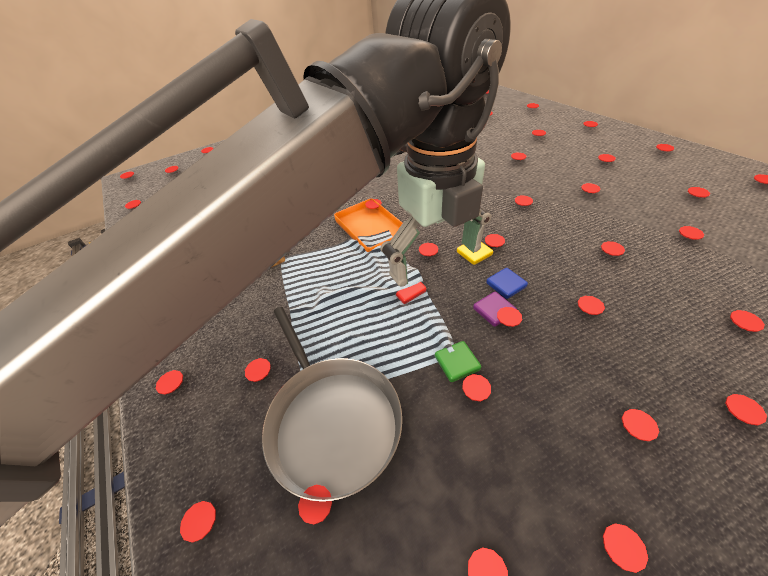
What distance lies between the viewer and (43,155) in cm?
213.8

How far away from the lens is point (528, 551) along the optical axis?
0.470 metres

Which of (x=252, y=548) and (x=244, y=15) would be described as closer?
(x=252, y=548)

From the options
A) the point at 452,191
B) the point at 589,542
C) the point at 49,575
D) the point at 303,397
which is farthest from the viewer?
the point at 49,575

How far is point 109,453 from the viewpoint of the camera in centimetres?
130.6

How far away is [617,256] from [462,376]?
0.544 m

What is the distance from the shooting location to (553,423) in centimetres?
58.4

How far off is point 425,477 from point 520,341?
33.3cm

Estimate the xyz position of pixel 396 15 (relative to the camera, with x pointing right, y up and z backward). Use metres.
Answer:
(0.009, 0.197, -0.242)

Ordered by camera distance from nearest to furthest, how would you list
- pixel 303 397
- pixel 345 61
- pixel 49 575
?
pixel 345 61 < pixel 303 397 < pixel 49 575

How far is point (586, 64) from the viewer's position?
1.567 meters

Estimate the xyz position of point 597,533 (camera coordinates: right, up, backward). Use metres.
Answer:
(0.304, -0.350, -0.478)

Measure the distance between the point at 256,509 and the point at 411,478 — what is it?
251 mm

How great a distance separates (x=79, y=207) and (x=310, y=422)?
9.293 ft

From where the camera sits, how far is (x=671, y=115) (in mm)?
1388

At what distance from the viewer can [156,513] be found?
539 mm

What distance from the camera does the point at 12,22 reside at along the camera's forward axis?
5.827 feet

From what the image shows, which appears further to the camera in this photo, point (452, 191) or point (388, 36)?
point (452, 191)

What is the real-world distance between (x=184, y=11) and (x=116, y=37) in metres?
0.433

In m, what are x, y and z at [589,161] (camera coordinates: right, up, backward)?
(0.717, 0.441, -1.168)

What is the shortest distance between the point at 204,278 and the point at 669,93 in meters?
1.892

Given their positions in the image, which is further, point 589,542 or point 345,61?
point 589,542

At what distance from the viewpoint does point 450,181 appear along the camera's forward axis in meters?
0.300
